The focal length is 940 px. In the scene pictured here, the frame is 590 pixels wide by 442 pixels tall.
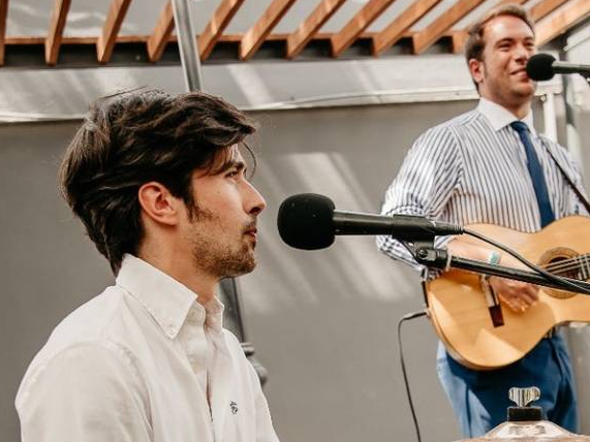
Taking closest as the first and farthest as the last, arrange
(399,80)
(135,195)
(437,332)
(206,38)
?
1. (135,195)
2. (437,332)
3. (206,38)
4. (399,80)

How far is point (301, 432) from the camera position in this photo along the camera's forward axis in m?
6.10

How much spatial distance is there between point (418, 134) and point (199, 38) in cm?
179

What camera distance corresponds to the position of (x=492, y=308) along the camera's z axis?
10.6 feet

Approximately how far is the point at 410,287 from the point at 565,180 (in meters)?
3.06

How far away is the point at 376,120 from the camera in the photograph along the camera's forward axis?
6531mm

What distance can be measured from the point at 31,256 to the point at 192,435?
423 cm

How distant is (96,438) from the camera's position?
1.55 m

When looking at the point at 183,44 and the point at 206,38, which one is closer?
the point at 183,44

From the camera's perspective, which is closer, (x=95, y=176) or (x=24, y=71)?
(x=95, y=176)

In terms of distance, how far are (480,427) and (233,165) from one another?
1513 millimetres

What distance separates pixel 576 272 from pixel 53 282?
11.3 ft

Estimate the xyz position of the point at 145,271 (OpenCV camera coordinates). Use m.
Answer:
(-0.30, 0.10, 1.89)

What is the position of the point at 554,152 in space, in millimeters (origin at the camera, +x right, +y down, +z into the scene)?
(982, -261, 3526)

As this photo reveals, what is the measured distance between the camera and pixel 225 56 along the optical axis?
577 cm

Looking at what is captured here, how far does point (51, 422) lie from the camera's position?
1558 mm

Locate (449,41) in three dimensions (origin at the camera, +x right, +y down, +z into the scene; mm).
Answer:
(1016, -1174, 6170)

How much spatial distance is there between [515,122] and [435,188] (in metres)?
0.45

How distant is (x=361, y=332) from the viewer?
634 centimetres

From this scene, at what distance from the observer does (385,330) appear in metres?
6.39

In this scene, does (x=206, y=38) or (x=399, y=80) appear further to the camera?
(x=399, y=80)

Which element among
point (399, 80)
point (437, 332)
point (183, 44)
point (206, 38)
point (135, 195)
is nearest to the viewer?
point (135, 195)

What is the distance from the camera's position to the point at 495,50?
11.4 ft
